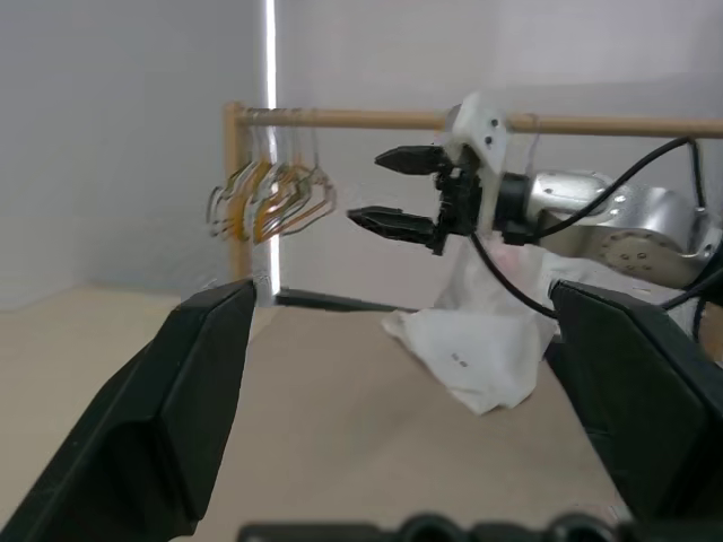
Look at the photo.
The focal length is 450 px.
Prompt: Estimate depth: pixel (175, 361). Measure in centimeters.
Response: Close to 7 cm.

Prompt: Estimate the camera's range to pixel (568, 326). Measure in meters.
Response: Maybe 0.10 m.

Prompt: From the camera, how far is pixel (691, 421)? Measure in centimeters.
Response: That's 6 cm.

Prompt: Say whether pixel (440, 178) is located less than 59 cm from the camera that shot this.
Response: yes

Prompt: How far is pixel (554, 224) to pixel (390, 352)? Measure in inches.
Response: 12 in

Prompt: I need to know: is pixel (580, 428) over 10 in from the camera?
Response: yes

